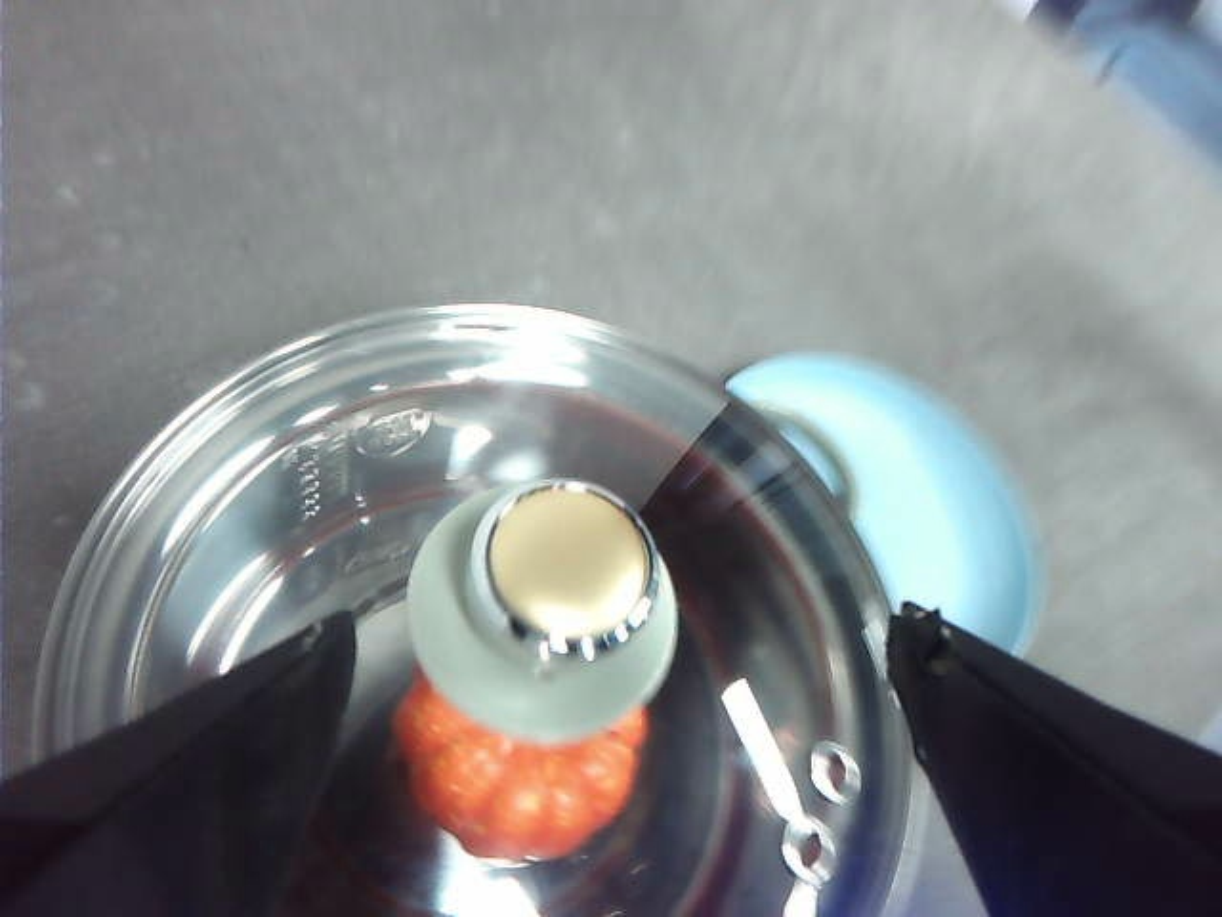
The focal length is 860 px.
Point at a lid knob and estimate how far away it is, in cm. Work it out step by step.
Position in the image: (556, 593)
Opposite edges: (419, 660), (662, 563)
Size in pixels = √((662 − 419)² + (660 − 563)²) = 262 px
Real size ≈ 6.5 cm
Distance from the camera = focal length × real size / size in pixels = 860 × 6.5 / 262 = 21.3 cm
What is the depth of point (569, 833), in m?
0.269
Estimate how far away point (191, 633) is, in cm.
26.2
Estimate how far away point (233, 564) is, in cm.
27.7
